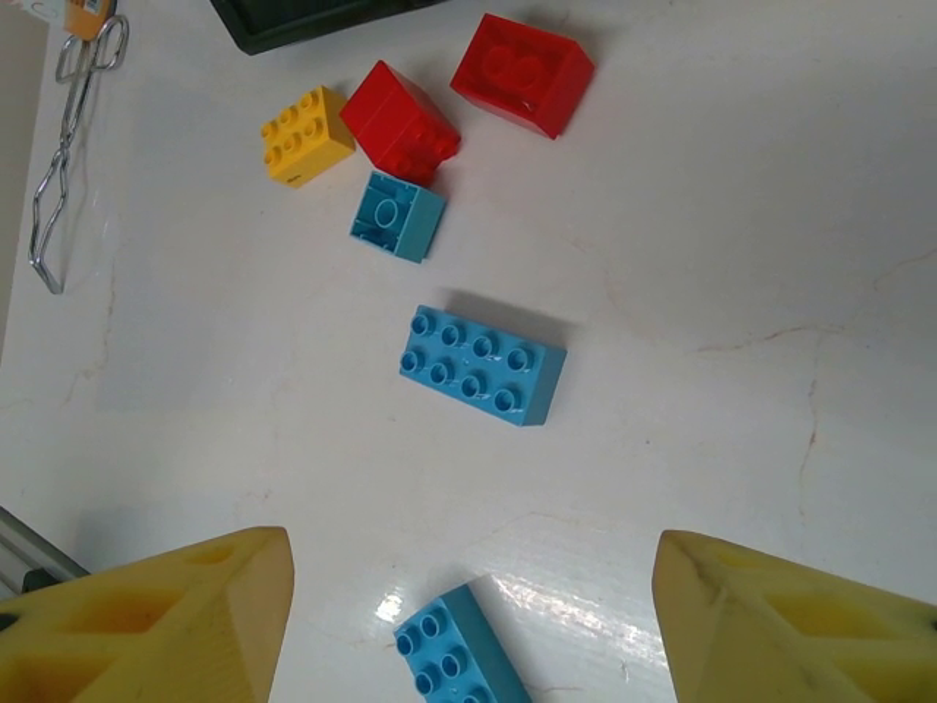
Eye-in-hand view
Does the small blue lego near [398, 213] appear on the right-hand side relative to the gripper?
no
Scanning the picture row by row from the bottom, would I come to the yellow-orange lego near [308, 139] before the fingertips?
no
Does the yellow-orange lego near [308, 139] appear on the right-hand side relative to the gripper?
no
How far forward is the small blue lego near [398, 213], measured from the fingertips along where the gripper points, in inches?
7.3 in
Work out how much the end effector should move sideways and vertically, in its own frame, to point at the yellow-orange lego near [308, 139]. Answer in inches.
3.3 in to the left, then 1.5 in up
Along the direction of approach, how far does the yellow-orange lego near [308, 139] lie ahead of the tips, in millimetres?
241 mm
